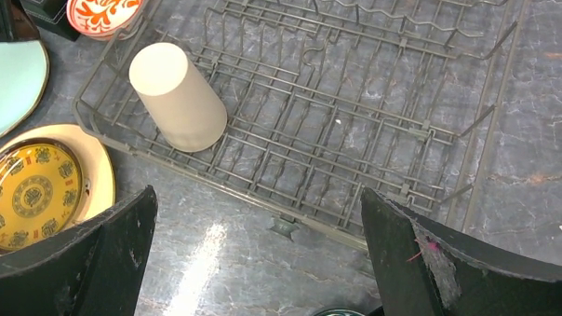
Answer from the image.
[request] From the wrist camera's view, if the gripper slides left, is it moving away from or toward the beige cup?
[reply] Toward
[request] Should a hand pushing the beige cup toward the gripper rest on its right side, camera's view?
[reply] No
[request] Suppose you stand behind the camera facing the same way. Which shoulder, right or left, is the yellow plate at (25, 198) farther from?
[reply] Right
